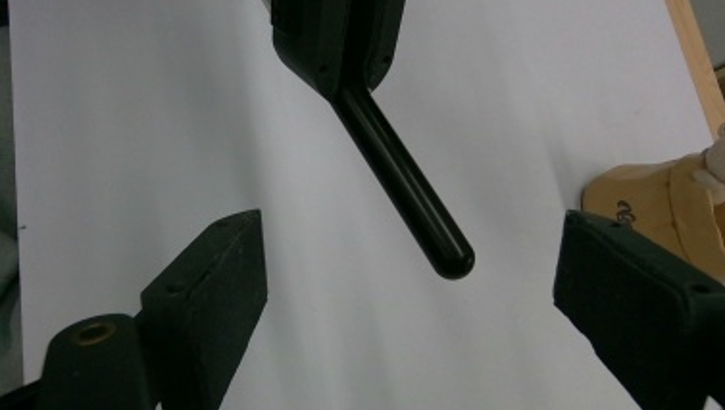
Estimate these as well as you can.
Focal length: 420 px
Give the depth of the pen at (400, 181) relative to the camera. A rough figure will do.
116 mm.
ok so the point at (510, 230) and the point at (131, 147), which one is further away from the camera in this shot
The point at (510, 230).
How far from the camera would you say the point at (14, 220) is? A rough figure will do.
169 mm.
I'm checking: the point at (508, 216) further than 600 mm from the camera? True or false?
False.
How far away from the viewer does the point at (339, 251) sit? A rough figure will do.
209 mm.
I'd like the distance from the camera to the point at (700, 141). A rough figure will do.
361 mm.
